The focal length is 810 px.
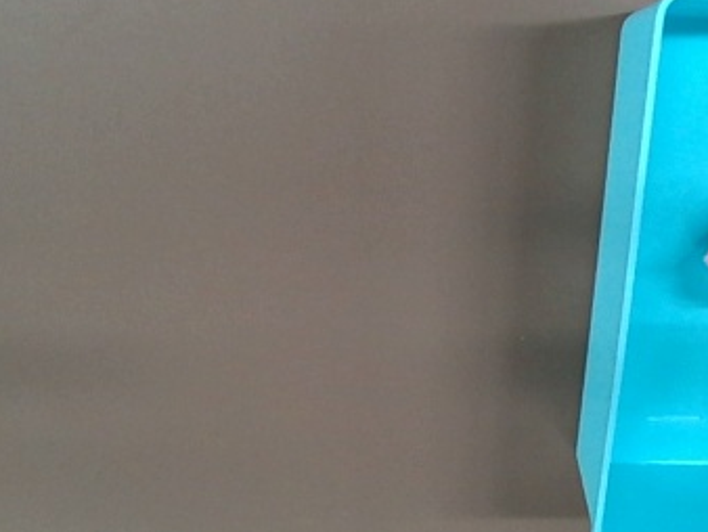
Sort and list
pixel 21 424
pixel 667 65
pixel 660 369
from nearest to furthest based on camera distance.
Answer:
pixel 667 65 → pixel 660 369 → pixel 21 424

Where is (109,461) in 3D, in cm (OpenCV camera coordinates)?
(-16.8, 13.6, 57.3)

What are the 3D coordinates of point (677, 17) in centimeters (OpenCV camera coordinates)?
(19.1, -14.6, 46.7)

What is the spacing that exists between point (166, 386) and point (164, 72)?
205 mm

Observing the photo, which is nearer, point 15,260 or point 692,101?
point 692,101

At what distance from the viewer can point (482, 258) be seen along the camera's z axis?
51.7 cm

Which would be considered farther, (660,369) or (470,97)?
(660,369)

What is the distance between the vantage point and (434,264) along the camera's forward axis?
0.52 m

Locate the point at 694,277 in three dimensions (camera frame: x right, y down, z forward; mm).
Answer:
(223, 7, 513)

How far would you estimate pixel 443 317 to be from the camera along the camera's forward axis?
0.53m

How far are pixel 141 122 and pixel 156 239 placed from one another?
73mm

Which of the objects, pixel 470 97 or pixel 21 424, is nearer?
pixel 470 97

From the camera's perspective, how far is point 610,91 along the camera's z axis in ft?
1.59

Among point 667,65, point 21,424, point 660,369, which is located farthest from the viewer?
point 21,424

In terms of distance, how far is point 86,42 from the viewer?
49.4 centimetres

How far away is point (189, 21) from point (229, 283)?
0.526 ft

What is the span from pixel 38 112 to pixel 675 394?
44.7 cm

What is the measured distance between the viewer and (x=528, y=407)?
54.4 cm

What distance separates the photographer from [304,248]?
1.711 feet

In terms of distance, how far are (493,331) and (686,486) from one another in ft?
0.56

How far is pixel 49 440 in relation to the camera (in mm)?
571

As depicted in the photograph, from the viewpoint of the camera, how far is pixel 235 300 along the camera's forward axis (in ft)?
1.75
